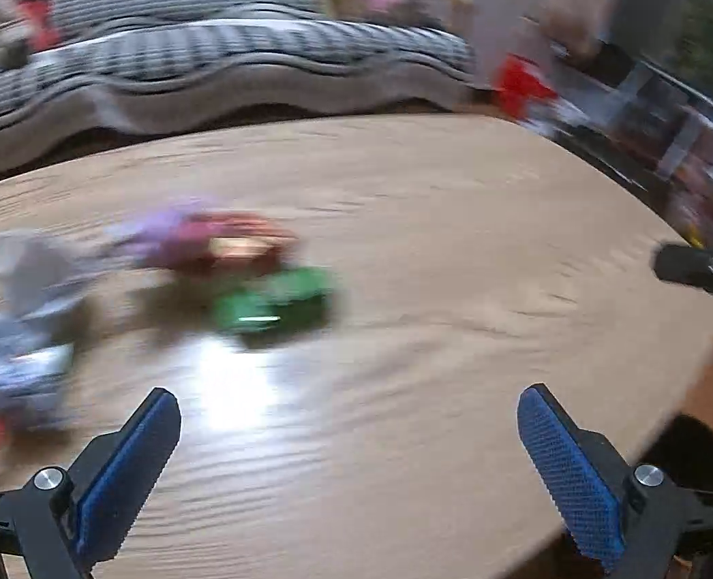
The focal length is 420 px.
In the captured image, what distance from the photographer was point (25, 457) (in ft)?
0.56

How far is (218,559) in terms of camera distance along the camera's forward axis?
0.16 meters

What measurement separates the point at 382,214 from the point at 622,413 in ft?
0.88

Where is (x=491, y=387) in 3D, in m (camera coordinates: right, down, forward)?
(0.087, 0.063, 0.256)

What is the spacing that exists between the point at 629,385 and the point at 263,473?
0.867ft

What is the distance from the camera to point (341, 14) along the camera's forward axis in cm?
118.7

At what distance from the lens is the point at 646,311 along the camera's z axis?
1.083 ft

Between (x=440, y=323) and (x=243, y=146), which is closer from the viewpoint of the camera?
(x=440, y=323)

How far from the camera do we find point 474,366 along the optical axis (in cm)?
26.8

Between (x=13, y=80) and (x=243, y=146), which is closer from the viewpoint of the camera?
(x=243, y=146)

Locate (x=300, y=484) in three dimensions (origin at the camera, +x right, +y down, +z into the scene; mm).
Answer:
(-28, 100, 197)

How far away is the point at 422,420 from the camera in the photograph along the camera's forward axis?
234 mm

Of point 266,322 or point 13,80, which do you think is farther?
point 13,80

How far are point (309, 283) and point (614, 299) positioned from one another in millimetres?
278

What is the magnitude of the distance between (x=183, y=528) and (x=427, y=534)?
0.12m

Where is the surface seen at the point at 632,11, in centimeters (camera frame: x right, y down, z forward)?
(176.3, -171.3, 176.6)

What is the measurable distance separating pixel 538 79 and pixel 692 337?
218.9 centimetres

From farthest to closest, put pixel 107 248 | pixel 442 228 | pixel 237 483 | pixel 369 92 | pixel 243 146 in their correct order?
pixel 369 92 > pixel 243 146 > pixel 442 228 > pixel 107 248 > pixel 237 483

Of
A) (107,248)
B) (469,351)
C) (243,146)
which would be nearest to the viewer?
(107,248)

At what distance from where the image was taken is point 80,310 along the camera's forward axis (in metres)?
0.26

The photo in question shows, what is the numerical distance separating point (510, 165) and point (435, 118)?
0.16 m

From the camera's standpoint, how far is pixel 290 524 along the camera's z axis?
180 millimetres

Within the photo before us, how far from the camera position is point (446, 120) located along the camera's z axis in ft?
2.00
